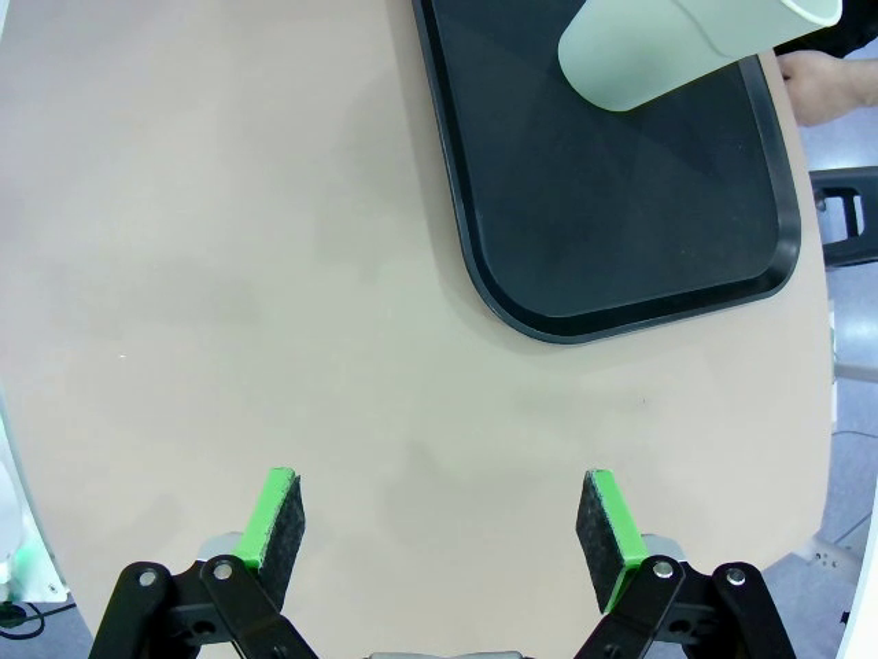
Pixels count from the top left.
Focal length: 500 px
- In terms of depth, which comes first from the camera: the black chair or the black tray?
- the black tray
